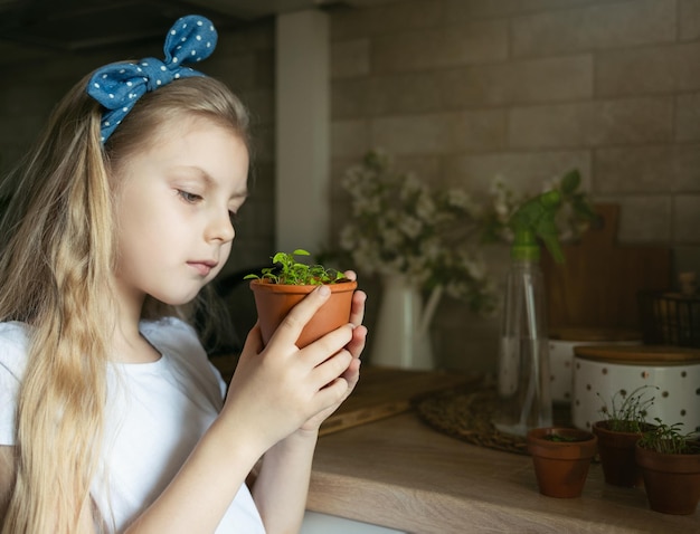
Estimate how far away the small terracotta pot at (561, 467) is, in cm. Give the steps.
Edge pixels: (561, 427), (561, 498)
True size: about 7.6 cm
Size in pixels = 498 - 427 = 71 px
Focal length: about 830 px
Distance = focal length * true size / size in pixels = 830 * 7.6 / 71 = 88.8 cm
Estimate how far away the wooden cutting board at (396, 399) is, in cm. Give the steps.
Edge pixels: (322, 423), (480, 377)
True size: about 27.9 cm
Size in pixels = sqrt((480 - 322)^2 + (423 - 377)^2) = 165 px
Distance = focal length * true size / size in pixels = 830 * 27.9 / 165 = 140.3 cm
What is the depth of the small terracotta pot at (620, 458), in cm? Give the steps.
Edge pixels: (607, 421), (612, 485)
True size: about 7.2 cm
Size in pixels = sqrt((612 - 607)^2 + (485 - 421)^2) = 64 px
Distance = focal length * true size / size in pixels = 830 * 7.2 / 64 = 93.4 cm
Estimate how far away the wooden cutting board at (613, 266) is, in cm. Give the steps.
Edge pixels: (541, 266), (671, 266)
True size: about 23.7 cm
Size in pixels = 671 - 541 = 130 px
Distance = focal length * true size / size in pixels = 830 * 23.7 / 130 = 151.3 cm
